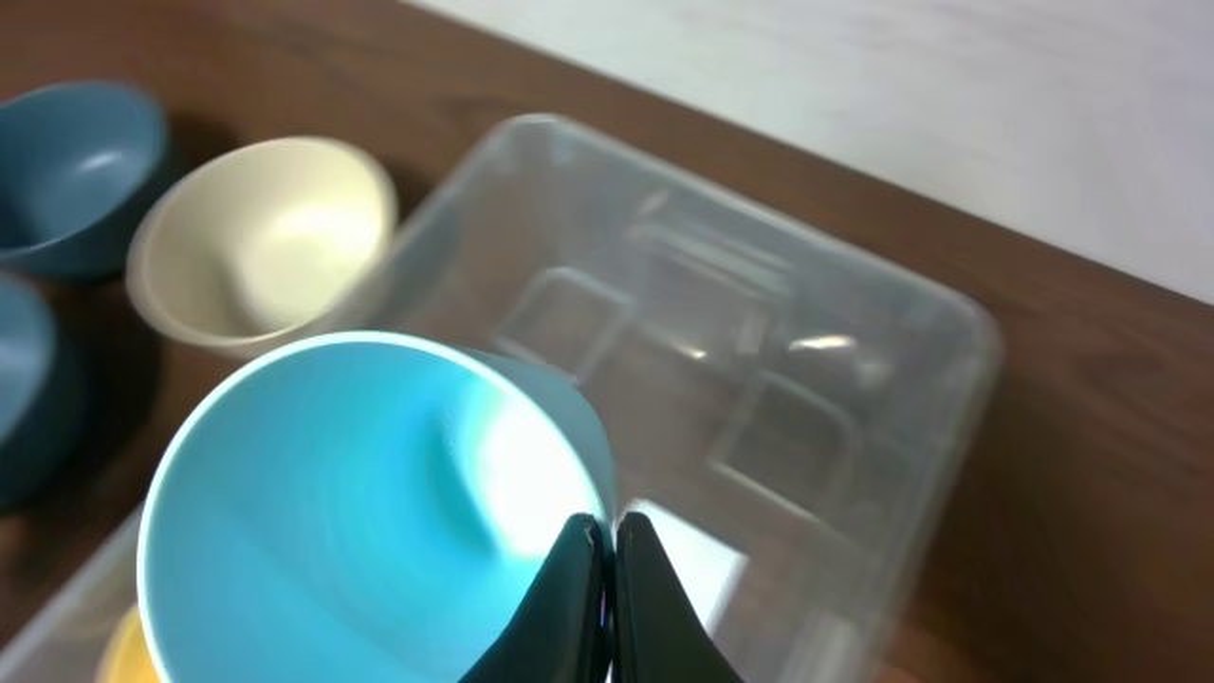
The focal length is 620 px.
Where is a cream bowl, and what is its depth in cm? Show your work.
Position in the image: (262, 238)
Opposite edges: (184, 341), (335, 141)
Size in the image = √((335 - 184)² + (341 - 141)²) = 251 px
Actual size ≈ 16.9 cm
Depth = focal length × actual size / size in the image = 620 × 16.9 / 251 = 41.7 cm
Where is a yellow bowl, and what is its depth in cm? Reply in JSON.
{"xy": [120, 651], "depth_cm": 24.8}
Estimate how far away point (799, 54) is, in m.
0.433
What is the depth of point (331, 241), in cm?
47.4
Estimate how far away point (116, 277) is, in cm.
46.9
